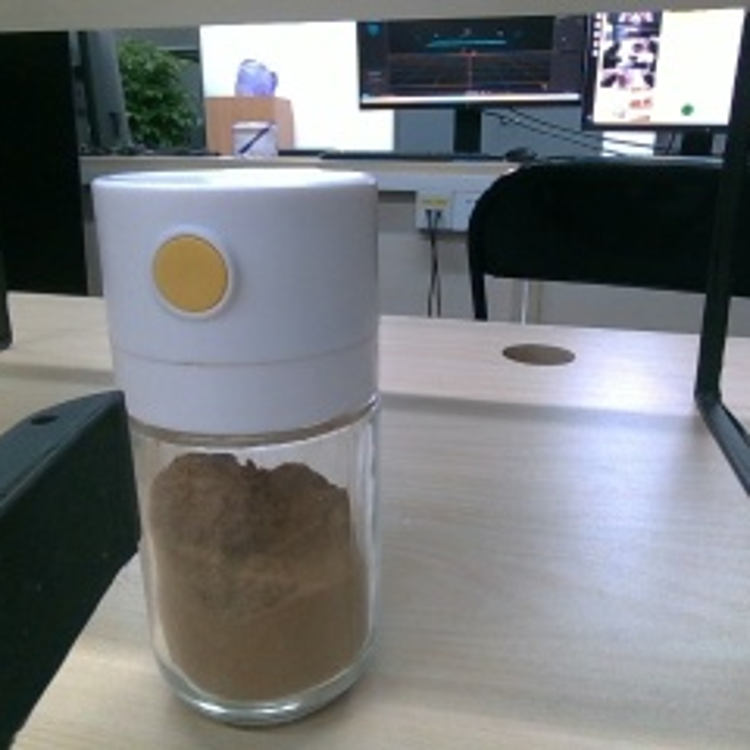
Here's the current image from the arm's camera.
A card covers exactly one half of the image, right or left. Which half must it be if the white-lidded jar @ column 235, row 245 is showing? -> right
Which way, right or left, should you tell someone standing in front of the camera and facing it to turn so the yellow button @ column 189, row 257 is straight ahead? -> right
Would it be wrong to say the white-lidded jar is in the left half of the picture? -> no
